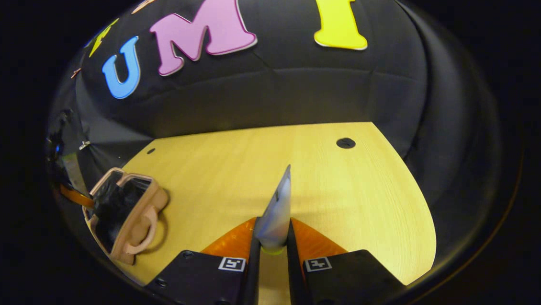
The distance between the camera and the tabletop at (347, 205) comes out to 24 centimetres.
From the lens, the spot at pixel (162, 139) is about 69 centimetres away.
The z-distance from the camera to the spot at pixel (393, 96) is 38 centimetres.
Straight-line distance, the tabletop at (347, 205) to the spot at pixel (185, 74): 60 centimetres.
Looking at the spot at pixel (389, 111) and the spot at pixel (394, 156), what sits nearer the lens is the spot at pixel (394, 156).
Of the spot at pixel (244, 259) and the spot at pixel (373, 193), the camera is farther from the spot at pixel (373, 193).
